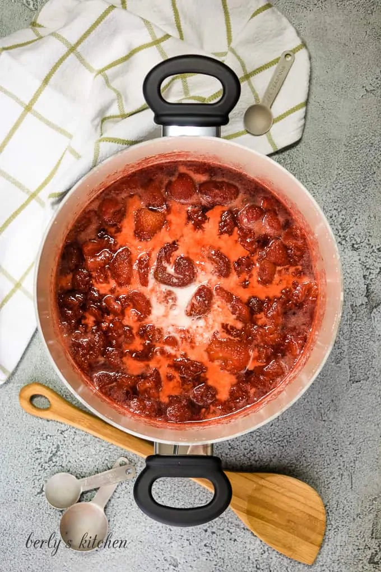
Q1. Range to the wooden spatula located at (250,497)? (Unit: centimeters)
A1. 73.7 centimeters

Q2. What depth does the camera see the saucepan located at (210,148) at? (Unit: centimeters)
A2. 64.2 centimeters

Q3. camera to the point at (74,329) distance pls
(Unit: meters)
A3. 0.673 meters

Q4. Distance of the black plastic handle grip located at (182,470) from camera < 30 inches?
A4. yes

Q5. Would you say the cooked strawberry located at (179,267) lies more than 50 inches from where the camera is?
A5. no

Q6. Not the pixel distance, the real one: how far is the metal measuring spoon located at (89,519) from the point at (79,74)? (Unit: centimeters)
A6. 40.4 centimeters

